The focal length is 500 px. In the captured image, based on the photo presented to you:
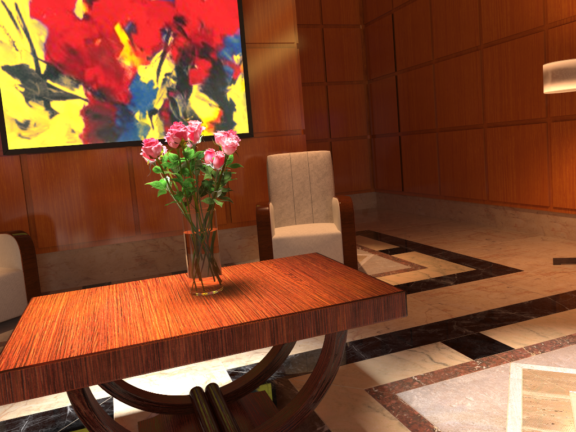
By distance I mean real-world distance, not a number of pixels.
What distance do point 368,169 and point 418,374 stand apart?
545cm

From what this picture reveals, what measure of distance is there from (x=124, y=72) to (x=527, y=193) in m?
3.80

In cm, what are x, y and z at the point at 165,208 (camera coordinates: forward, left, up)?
(432, 106, -11)

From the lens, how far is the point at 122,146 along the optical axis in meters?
4.10

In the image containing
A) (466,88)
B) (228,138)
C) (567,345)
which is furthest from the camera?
(466,88)

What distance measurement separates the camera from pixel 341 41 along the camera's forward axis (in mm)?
7144

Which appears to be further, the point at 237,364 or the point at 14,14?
the point at 14,14

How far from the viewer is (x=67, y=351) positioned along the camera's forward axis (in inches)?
50.9

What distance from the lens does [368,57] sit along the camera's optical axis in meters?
7.23

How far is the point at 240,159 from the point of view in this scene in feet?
14.8

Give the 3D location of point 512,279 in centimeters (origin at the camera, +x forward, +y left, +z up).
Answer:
(339, -153, -57)

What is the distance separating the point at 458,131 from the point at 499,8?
1.34m

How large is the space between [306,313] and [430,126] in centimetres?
500

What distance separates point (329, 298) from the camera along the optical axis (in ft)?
5.12

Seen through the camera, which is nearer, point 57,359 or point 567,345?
point 57,359

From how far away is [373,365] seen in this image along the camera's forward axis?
2.26 m

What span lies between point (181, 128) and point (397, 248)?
3436 mm

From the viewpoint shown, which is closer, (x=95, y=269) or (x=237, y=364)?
(x=237, y=364)

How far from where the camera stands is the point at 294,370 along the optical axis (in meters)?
2.28

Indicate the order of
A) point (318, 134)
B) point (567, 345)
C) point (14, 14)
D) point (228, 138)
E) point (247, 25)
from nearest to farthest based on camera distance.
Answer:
point (228, 138), point (567, 345), point (14, 14), point (247, 25), point (318, 134)

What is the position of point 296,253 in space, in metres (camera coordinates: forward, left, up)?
(3.74, -0.07, -0.43)

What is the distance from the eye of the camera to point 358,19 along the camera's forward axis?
7.21m

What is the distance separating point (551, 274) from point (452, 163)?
2.47m
